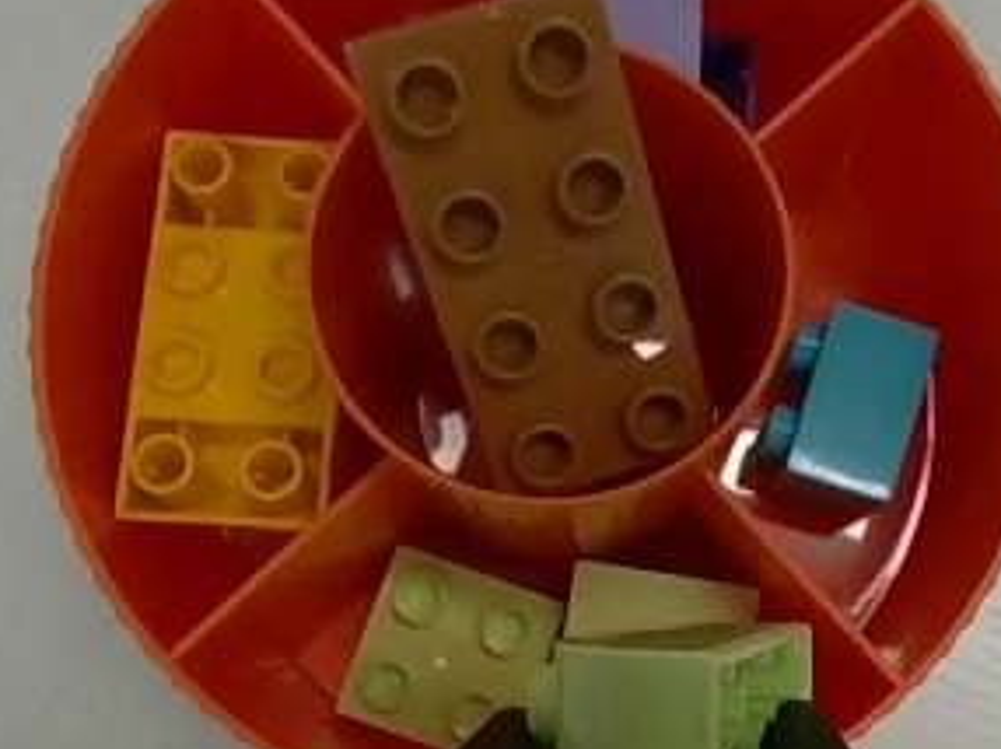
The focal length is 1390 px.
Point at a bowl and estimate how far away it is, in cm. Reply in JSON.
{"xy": [967, 110], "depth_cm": 21.0}
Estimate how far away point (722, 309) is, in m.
0.195
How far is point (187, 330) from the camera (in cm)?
21.0
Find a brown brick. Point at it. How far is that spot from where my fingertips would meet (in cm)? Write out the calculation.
Where the fingertips would meet: pixel (662, 735), depth ≈ 14.9 cm
Brown brick: pixel (533, 236), depth ≈ 17.4 cm
Ahead = object depth − fingertip depth = 17.4 − 14.9 = 2.5 cm
Right of the fingertips ≈ -1.7 cm
Down from the fingertips ≈ -5.9 cm
Straight-line distance = √(ahead² + right² + down²) = √(2.5² + (-1.7)² + (-5.9)²) = 6.6 cm
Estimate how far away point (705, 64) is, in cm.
23.8
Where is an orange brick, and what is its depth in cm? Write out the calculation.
Pixel: (229, 323)
Opposite edges: (220, 523), (250, 139)
Size in the image = √((250 − 220)² + (523 − 139)²) = 385 px
True size ≈ 6.2 cm
Distance = focal length × true size ÷ size in the image = 1390 × 6.2 ÷ 385 = 22.4 cm
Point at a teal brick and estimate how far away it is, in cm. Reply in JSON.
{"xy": [845, 404], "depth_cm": 23.5}
